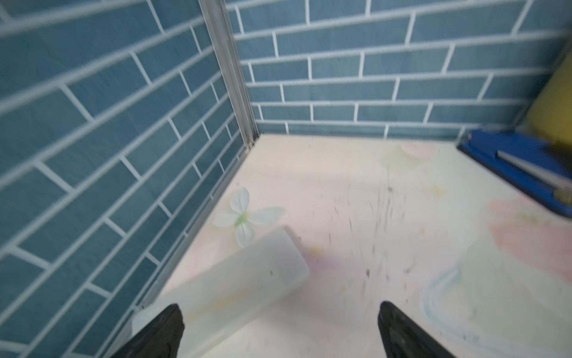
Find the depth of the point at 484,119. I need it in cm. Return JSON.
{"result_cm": 34.0}
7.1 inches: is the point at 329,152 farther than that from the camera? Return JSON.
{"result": true}
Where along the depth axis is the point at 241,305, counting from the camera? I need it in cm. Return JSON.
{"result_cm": 21.0}
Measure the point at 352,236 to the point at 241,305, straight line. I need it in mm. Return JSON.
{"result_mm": 157}
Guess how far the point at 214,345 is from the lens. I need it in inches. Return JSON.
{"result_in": 7.7}
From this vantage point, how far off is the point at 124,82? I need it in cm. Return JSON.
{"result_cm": 25.2}
